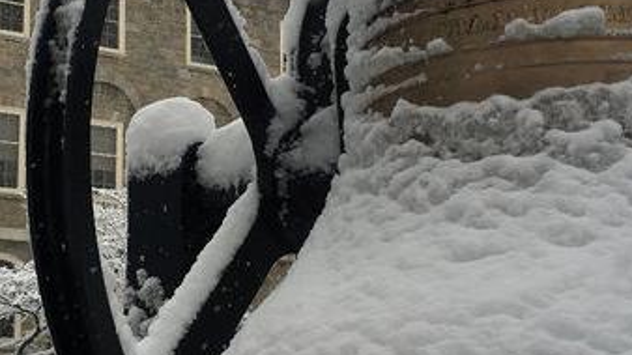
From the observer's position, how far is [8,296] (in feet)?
67.2

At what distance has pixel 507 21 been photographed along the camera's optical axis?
1.39 metres

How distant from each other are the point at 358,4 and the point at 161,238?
579 millimetres

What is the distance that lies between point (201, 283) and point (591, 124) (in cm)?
59

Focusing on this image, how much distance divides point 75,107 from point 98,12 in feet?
0.38

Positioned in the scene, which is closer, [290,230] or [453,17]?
[453,17]

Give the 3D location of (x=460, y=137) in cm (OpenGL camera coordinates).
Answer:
(17, 5, -140)

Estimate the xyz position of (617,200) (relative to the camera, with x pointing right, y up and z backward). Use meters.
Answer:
(0.32, -0.02, -1.28)

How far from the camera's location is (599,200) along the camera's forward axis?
1.28 metres

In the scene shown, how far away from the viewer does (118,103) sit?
77.5ft

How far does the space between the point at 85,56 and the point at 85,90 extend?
4 centimetres

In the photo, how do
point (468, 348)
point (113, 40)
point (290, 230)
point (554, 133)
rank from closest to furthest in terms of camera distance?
1. point (468, 348)
2. point (554, 133)
3. point (290, 230)
4. point (113, 40)

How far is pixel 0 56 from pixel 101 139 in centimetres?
260

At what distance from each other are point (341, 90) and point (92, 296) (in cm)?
49

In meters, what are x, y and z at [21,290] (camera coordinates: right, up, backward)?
(-5.20, -2.01, -20.37)

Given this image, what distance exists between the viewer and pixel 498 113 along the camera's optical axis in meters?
1.38

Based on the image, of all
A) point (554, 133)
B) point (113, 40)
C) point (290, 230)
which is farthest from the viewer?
point (113, 40)

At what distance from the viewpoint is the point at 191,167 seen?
1.89 meters

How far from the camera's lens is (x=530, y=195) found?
132 centimetres

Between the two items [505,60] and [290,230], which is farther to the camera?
[290,230]

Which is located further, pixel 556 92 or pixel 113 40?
pixel 113 40

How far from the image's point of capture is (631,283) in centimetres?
117

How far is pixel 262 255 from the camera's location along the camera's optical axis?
1703 millimetres
